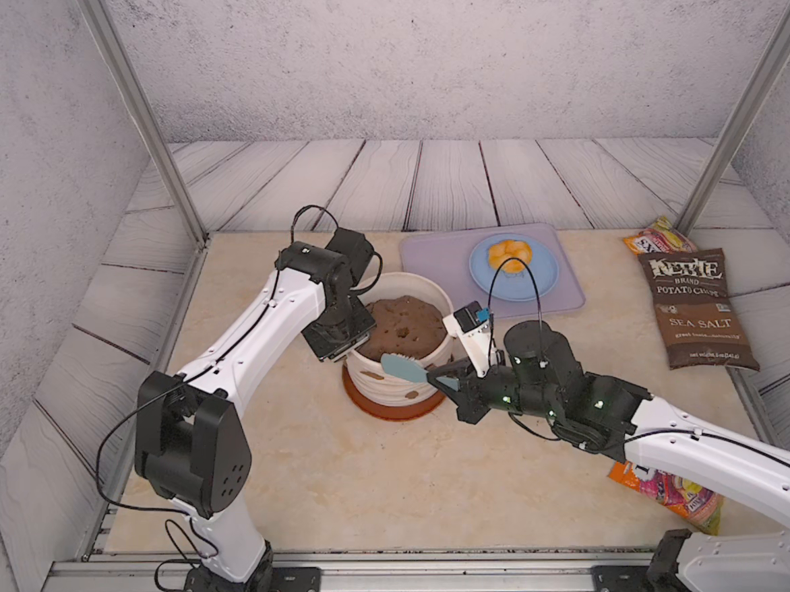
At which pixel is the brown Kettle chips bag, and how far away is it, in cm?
(698, 328), 102.8 cm
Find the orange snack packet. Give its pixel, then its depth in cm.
(660, 238), 117.3 cm
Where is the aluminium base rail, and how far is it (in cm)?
(383, 591), 76.0 cm
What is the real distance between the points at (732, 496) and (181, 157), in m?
1.121
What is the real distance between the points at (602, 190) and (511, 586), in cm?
83.4
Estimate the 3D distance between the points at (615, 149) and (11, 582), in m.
1.265
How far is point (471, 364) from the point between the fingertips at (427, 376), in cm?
10.1
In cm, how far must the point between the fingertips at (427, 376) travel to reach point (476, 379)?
10.4
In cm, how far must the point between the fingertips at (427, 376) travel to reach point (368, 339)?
10.9
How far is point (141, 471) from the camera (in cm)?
48.8
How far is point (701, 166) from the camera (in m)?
1.127
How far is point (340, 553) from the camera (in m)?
0.812
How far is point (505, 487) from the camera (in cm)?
84.9
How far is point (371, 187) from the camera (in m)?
1.165
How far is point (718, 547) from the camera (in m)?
0.595
